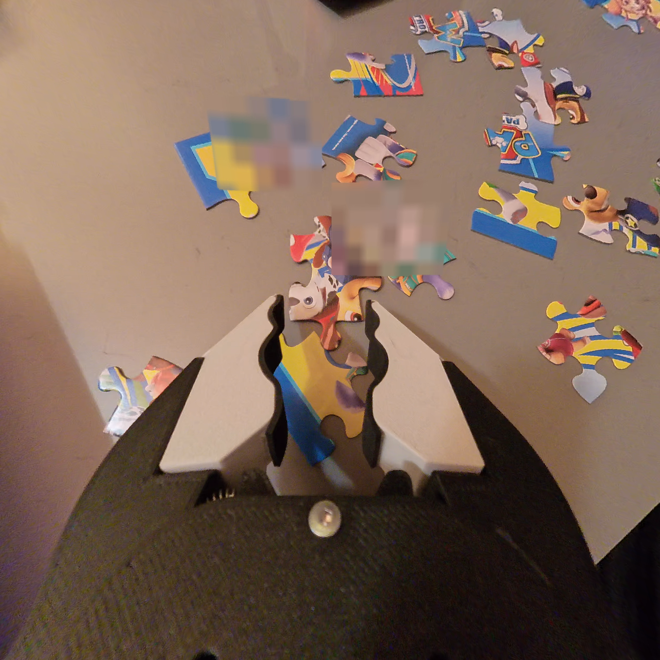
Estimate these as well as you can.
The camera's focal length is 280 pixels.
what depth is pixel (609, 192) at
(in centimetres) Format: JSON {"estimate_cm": 20.9}
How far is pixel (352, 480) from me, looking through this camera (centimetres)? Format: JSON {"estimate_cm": 14.6}
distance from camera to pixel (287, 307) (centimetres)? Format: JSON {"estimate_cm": 16.8}
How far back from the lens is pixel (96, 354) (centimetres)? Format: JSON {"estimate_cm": 15.2}
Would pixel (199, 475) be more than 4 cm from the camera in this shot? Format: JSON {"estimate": true}
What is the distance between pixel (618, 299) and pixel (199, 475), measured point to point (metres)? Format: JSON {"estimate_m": 0.261}
